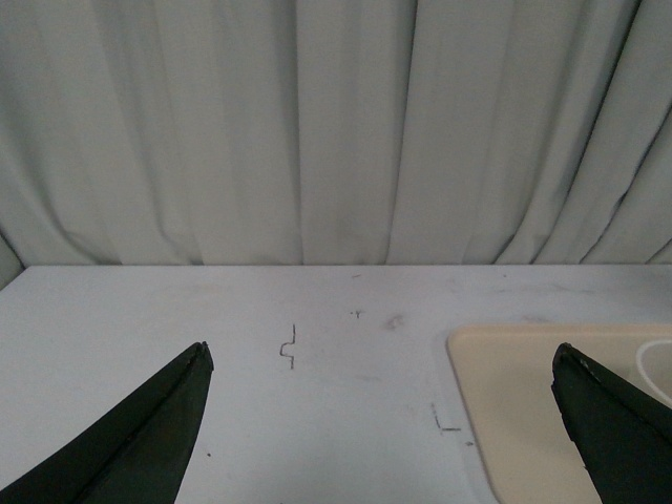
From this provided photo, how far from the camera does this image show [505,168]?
508mm

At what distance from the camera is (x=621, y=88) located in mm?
448

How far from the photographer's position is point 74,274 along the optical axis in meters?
0.588

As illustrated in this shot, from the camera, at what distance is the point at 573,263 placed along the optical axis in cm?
61.2

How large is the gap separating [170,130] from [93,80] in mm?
86

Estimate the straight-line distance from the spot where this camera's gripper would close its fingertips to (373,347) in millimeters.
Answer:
370

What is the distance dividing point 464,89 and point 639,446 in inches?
16.92

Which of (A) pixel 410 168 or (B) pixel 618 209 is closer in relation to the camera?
(A) pixel 410 168

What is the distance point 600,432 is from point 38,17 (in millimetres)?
528

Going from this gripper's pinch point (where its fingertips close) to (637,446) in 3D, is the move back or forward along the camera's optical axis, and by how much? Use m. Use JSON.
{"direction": "back", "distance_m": 0.027}

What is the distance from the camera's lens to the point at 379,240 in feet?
1.863

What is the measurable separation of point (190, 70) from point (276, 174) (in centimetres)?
14.2

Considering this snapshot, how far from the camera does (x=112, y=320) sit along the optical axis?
0.498m

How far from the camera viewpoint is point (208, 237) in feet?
1.832

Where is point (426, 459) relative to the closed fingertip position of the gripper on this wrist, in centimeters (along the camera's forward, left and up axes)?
(24.3, -6.7, -14.5)

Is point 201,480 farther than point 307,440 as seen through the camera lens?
No

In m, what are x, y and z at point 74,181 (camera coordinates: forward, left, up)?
(0.510, 0.321, 0.095)

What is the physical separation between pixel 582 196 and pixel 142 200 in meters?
0.549

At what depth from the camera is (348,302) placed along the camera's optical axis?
53.2 centimetres

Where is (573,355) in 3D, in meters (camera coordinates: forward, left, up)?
(0.093, -0.053, -0.022)

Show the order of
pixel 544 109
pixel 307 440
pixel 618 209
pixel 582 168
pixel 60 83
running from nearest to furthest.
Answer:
1. pixel 307 440
2. pixel 60 83
3. pixel 544 109
4. pixel 582 168
5. pixel 618 209

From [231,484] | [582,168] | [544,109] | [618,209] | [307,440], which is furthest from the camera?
[618,209]

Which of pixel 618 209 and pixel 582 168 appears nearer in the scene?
pixel 582 168

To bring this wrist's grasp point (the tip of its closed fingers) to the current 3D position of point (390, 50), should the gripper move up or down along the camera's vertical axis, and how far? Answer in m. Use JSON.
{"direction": "up", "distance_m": 0.228}

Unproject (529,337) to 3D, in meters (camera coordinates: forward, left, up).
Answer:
(0.477, -0.222, -0.091)

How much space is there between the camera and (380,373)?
429 mm
